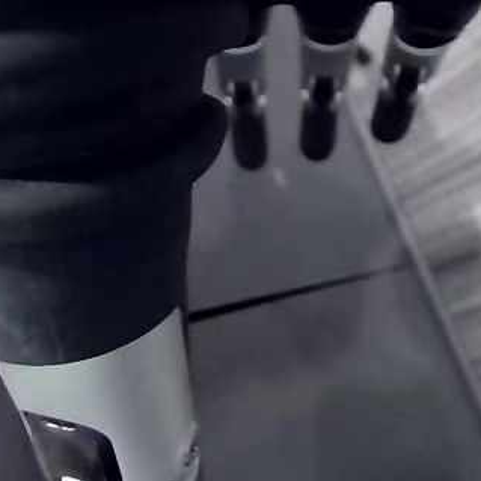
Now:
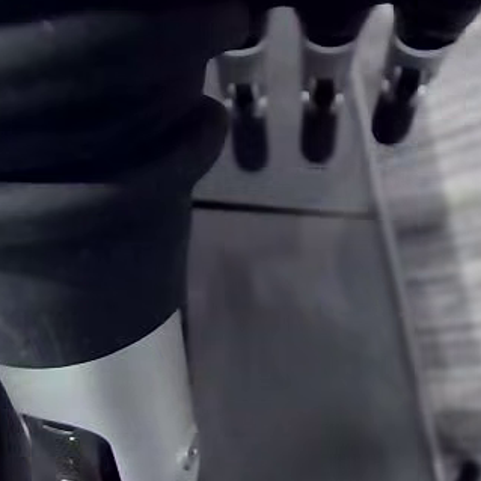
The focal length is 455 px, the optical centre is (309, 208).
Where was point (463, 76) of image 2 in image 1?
[473, 107]
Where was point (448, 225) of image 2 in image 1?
out of view
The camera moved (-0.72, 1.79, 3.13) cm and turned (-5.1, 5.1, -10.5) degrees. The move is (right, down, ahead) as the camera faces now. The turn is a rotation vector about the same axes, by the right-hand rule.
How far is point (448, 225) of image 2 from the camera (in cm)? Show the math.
In image 1: out of view, so can't triangulate
Estimated depth ≈ 59.5 cm
